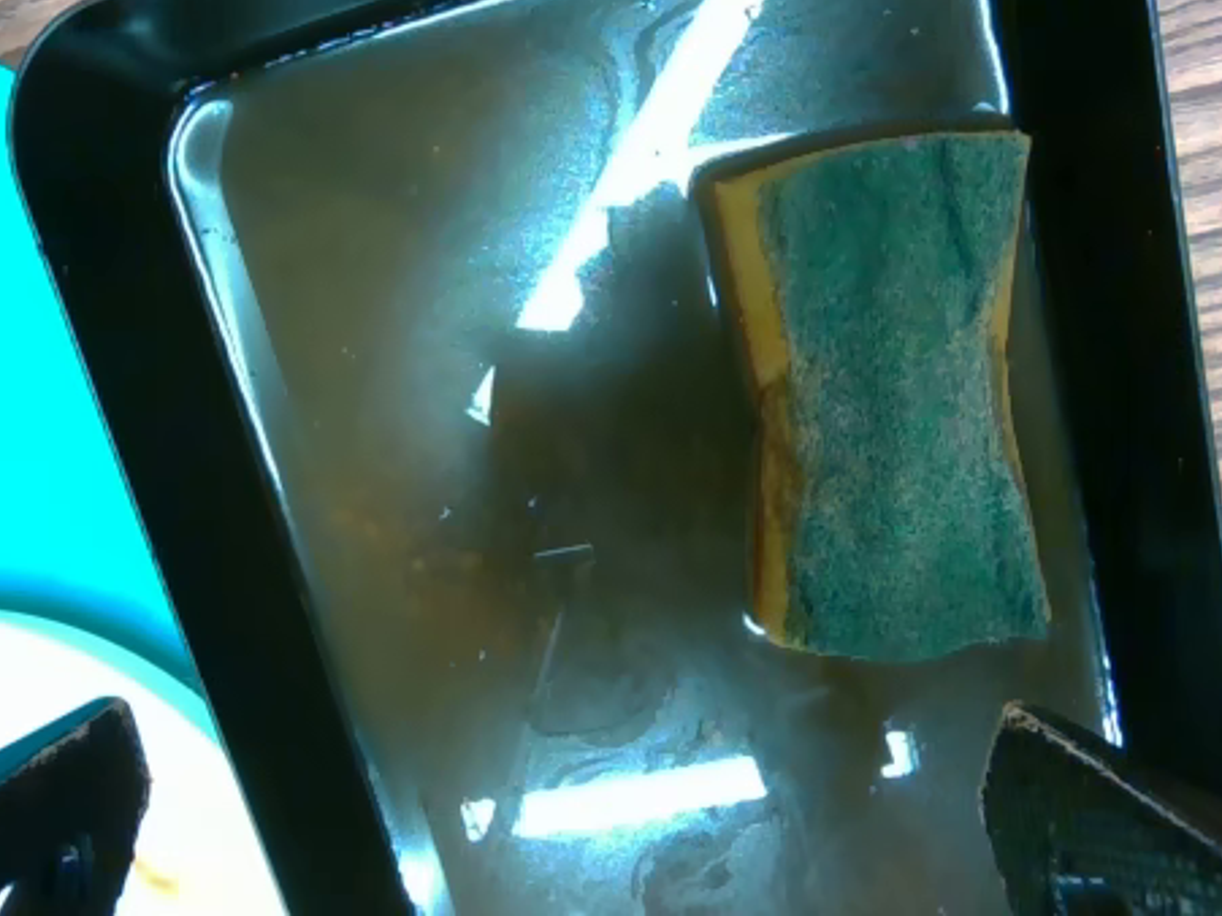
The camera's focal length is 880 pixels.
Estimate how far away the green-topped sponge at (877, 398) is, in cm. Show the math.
Actual size ≈ 9.3 cm
Opposite edges: (867, 145), (888, 659)
Size in the image = √((888 - 867)² + (659 - 145)²) = 514 px
Depth = focal length · actual size / size in the image = 880 · 9.3 / 514 = 15.9 cm
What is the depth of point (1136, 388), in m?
0.155
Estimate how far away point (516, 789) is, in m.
0.213
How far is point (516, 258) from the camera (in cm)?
18.8
